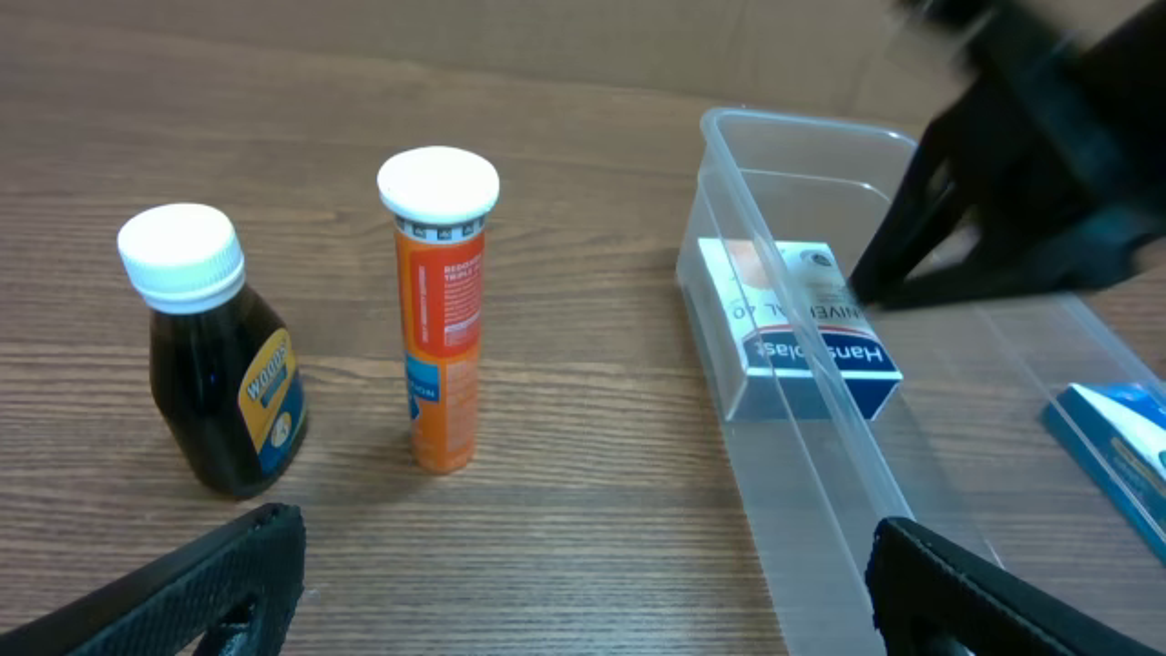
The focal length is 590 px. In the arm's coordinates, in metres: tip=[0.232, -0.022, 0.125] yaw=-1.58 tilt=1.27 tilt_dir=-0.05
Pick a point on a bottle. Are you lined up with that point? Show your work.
Bottle: pixel (225, 367)
Spot straight below the gripper: below the picture
Error right in the picture: about -0.107 m
Error up in the picture: about 0.082 m
Picture right, in the arm's axes = (cos(yaw), sin(yaw)) = (cos(-1.58), sin(-1.58)) = (-0.009, -1.000)
Picture up, in the arm's axes = (-sin(yaw), cos(yaw)) = (1.000, -0.009)
Move = error right * picture right + error up * picture up = -0.107 * (-0.009, -1.000) + 0.082 * (1.000, -0.009) = (0.083, 0.106) m
Goal = tip + move = (0.232, -0.022) + (0.083, 0.106) = (0.315, 0.084) m
Length of the move = sqrt(0.083^2 + 0.106^2) = 0.135 m
Lined up (within 0.02 m)? 0.135 >= 0.02, so no
